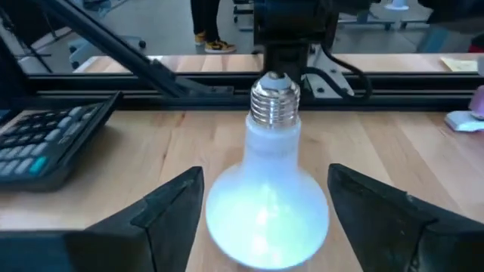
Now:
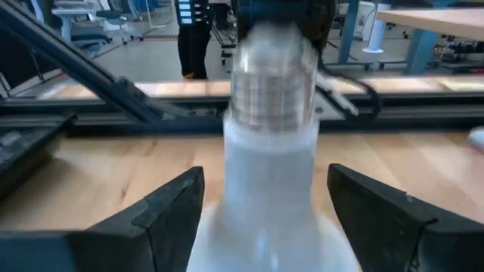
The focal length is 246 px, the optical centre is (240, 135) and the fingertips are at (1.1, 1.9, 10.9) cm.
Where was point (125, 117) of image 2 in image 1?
[157, 91]
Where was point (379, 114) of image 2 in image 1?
[371, 95]
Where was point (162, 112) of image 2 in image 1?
[189, 89]
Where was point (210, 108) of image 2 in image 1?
[228, 86]
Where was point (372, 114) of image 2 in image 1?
[364, 96]
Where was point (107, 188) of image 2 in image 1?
[151, 152]
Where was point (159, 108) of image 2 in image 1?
[186, 86]
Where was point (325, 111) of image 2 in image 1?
[326, 91]
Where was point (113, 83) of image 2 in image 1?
[149, 65]
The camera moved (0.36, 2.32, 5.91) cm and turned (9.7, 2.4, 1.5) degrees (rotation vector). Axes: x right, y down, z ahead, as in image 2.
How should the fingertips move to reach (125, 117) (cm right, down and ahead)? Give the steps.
Same point in image 1: (157, 91)
Lens distortion: small
Corrected for the turn = (157, 91) rotated by (-9.7, -2.4, -1.5) degrees = (146, 135)
Parallax in x = 146 − 125 = 21 px
Pixels from centre = 146 − 240 = -94 px
Depth = (focal length × move right − pixels from centre × move ahead) / parallax = (246 × 0.36 − (-94) × 5.91) / 21 = (88.56 − (-555.54)) / 21 = 644.1 / 21 = 30.7 cm
Right of the camera ≈ -14.6 cm
Down from the camera ≈ -2.3 cm
Offset = (right, down, depth) − fingertips = (-14.6, -2.3, 30.7) − (1.1, 1.9, 10.9) = (-15.7, -4.2, 19.8) cm
Between the fingers? no
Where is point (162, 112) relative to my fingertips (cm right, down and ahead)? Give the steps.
Same point in image 1: (189, 89)
Lens distortion: small
Corrected for the turn = (189, 89) rotated by (-9.7, -2.4, -1.5) degrees = (178, 132)
Parallax in y = 132 − 112 = 20 px
Pixels from centre = 132 − 135 = -3 px
Depth = (focal length × move down − pixels from centre × move ahead) / parallax = (246 × 2.32 − (-3) × 5.91) / 20 = (570.72 − (-17.73)) / 20 = 588.45 / 20 = 29.4 cm
Right of the camera = (x − centre x) × depth / focal length = (162 − 240) × 29.4 / 246 = -9.3 cm
Down from the camera = (y − centre y) × depth / focal length = (112 − 135) × 29.4 / 246 = -2.7 cm
Offset = (right, down, depth) − fingertips = (-9.3, -2.7, 29.4) − (1.1, 1.9, 10.9) = (-10.4, -4.6, 18.5) cm
Between the fingers? no
